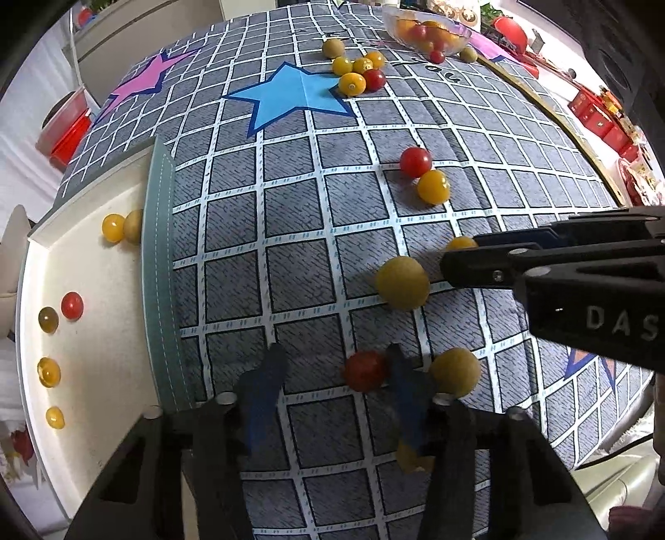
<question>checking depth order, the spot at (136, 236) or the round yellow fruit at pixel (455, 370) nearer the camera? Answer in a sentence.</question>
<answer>In this photo, of the spot at (136, 236) and the round yellow fruit at pixel (455, 370), the one closer to the camera is the round yellow fruit at pixel (455, 370).</answer>
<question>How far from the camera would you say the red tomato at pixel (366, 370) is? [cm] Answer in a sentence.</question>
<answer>The picture puts the red tomato at pixel (366, 370) at a depth of 11.1 cm.</answer>
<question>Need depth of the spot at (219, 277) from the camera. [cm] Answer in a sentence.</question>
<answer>The range from the camera to the spot at (219, 277) is 13.7 cm.</answer>
